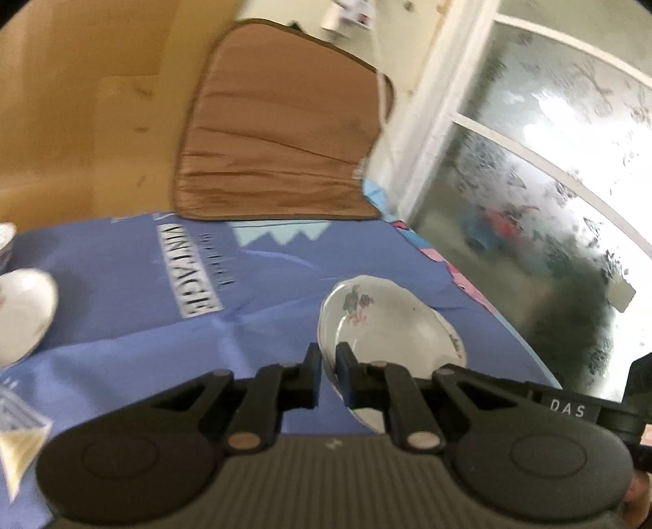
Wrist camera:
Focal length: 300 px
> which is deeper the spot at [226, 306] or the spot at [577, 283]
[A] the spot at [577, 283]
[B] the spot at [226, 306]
[A]
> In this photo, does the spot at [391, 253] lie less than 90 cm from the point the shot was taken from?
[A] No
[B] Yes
[B]
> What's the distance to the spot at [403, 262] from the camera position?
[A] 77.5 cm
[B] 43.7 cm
[B]
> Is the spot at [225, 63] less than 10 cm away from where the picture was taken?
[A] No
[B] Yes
[A]
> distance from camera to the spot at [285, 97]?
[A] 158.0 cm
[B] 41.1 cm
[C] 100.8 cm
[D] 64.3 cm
[B]
